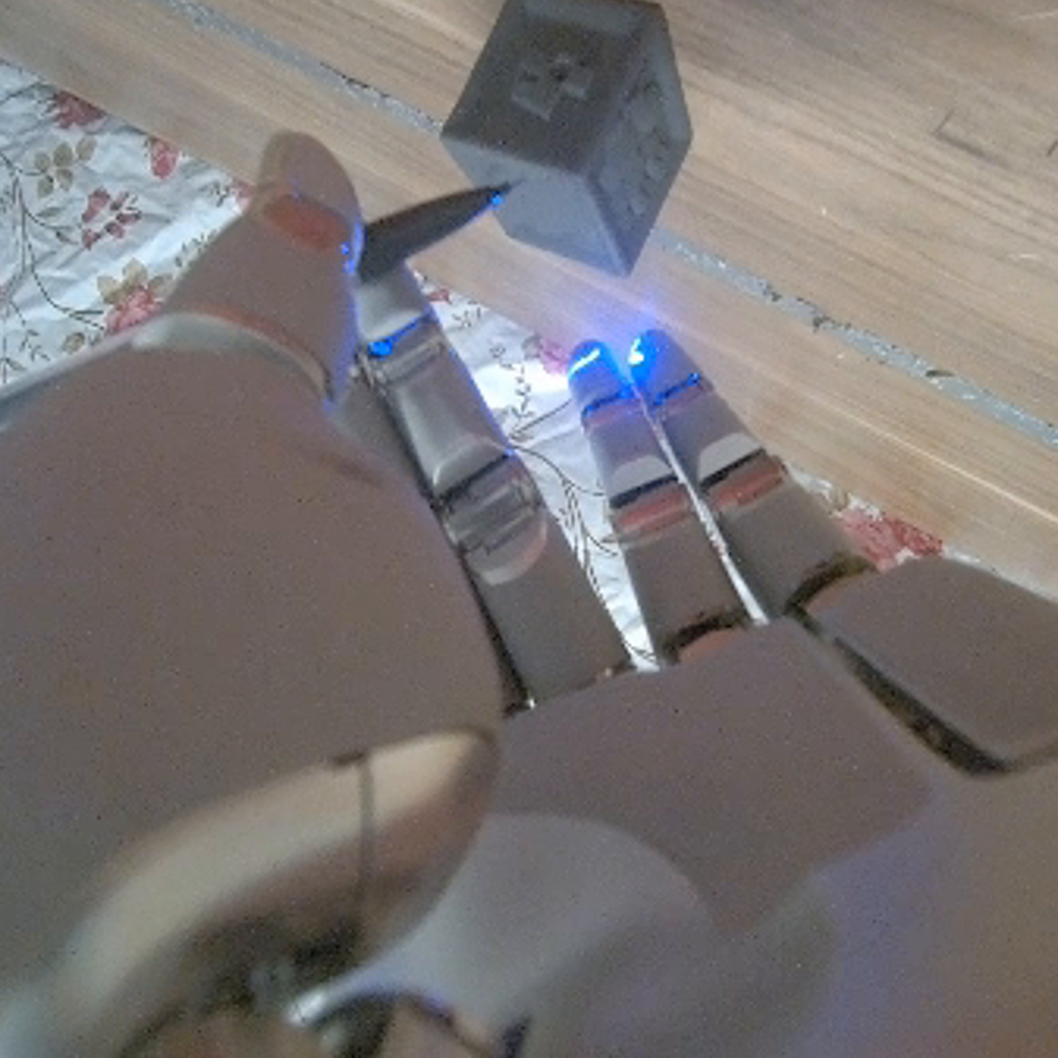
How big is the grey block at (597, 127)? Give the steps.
Real size ≈ 7.1 cm
Edges: (476, 68), (676, 166)
Size in the image = √((676 − 476)² + (166 − 68)²) = 223 px
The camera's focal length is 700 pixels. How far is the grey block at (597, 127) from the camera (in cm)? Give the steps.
Distance = focal length × real size ÷ size in the image = 700 × 7.1 ÷ 223 = 22.3 cm
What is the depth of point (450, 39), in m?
0.269
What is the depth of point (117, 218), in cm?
61.6
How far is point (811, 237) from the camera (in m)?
0.273
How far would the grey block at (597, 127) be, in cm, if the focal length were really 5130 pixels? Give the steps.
Distance = focal length × real size ÷ size in the image = 5130 × 7.1 ÷ 223 = 163.3 cm
